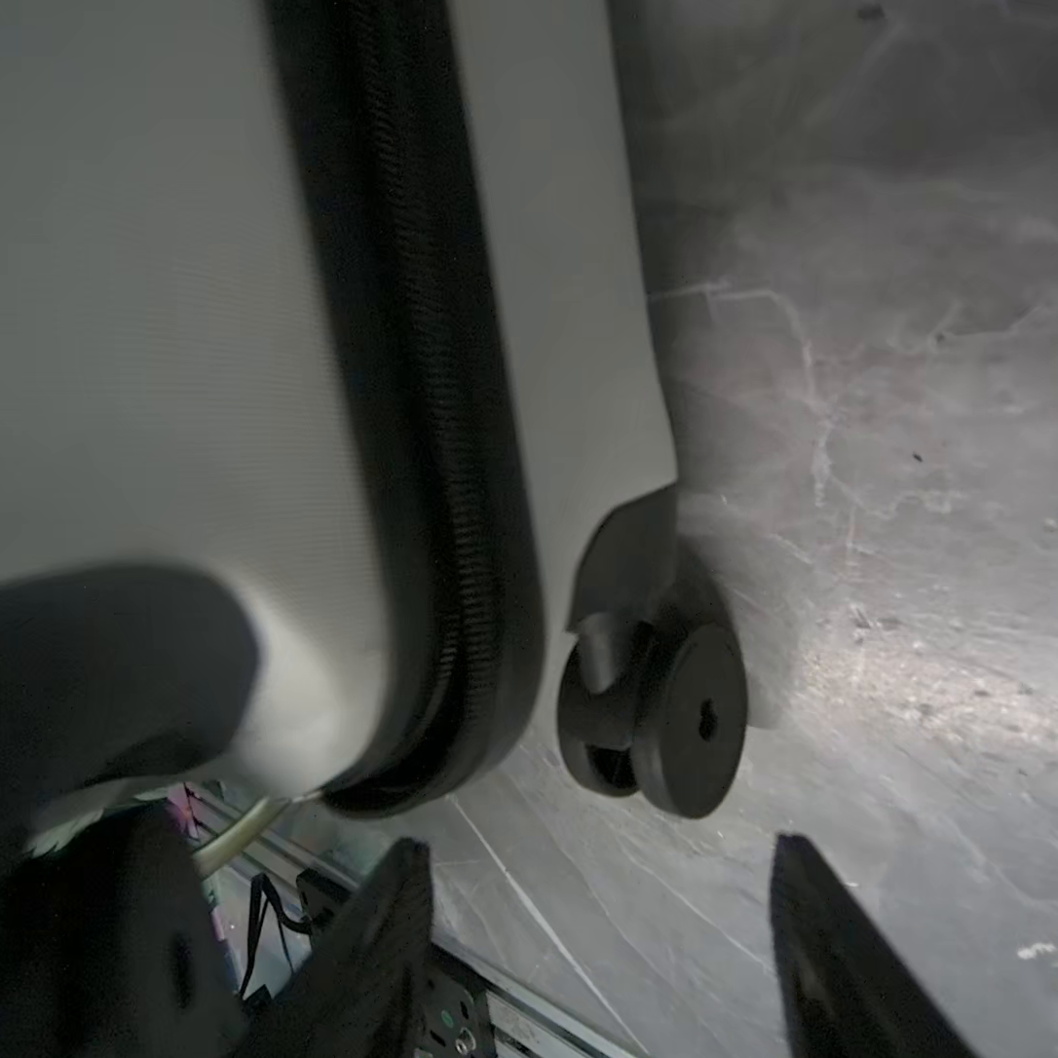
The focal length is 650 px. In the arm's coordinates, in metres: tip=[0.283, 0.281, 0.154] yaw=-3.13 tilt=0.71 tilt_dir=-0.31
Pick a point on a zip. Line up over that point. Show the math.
Zip: at (415, 386)
Where the gripper would land: (874, 579)
Offset right in the picture ≈ -0.047 m
Offset up in the picture ≈ 0.062 m
Picture right, in the arm's axes = (cos(yaw), sin(yaw)) = (cos(-3.13), sin(-3.13)) = (-1.000, -0.012)
Picture up, in the arm's axes = (-sin(yaw), cos(yaw)) = (0.012, -1.000)
Move = offset right * picture right + offset up * picture up = -0.047 * (-1.000, -0.012) + 0.062 * (0.012, -1.000) = (0.048, -0.061) m
Target = tip + move = (0.283, 0.281) + (0.048, -0.061) = (0.331, 0.220) m
Distance to move = sqrt(0.048^2 + (-0.061)^2) = 0.078 m
Already lined up (within 0.02 m)? 0.078 >= 0.02, so no
